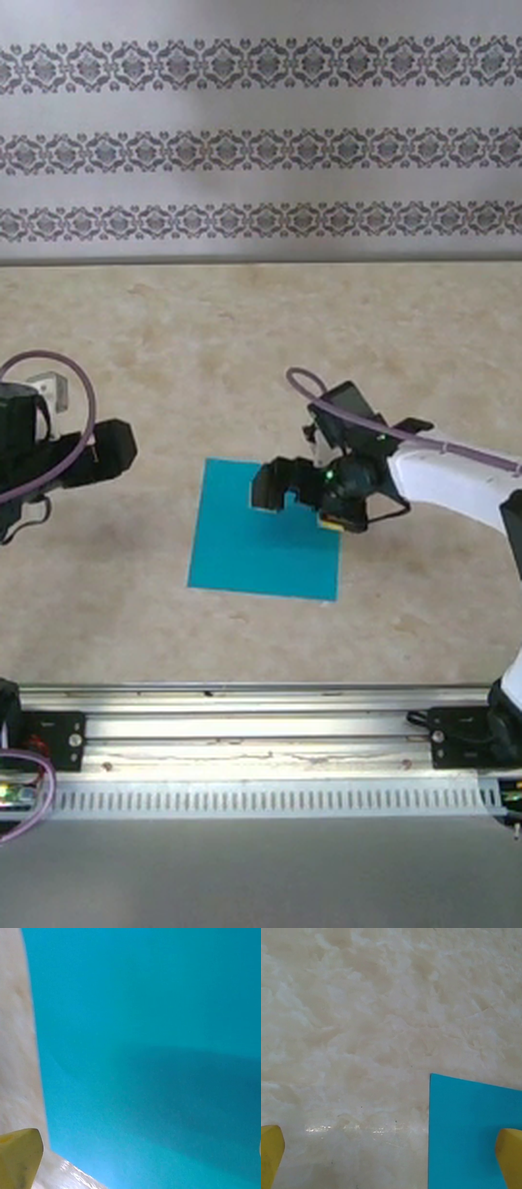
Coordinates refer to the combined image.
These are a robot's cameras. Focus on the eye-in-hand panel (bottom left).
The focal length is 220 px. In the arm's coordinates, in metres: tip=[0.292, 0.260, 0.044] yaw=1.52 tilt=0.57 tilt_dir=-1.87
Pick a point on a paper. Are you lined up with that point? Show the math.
Paper: at (178, 1031)
Going straight down, the gripper lands at: (184, 1103)
Gap right in the image ≈ -0.005 m
Gap up in the image ≈ 0.040 m
Image right, in the arm's axes = (cos(yaw), sin(yaw)) = (cos(1.52), sin(1.52)) = (0.051, 0.999)
Image up, in the arm's axes = (-sin(yaw), cos(yaw)) = (-0.999, 0.051)
Move = gap right × image right + gap up × image up = -0.005 × (0.051, 0.999) + 0.040 × (-0.999, 0.051) = (-0.040, -0.003) m
New position = tip + move = (0.292, 0.260) + (-0.040, -0.003) = (0.252, 0.257) m
Length of the move = √((-0.040)² + (-0.003)²) = 0.040 m
Lined up (within 0.02 m)? 0.040 ≥ 0.02, so no
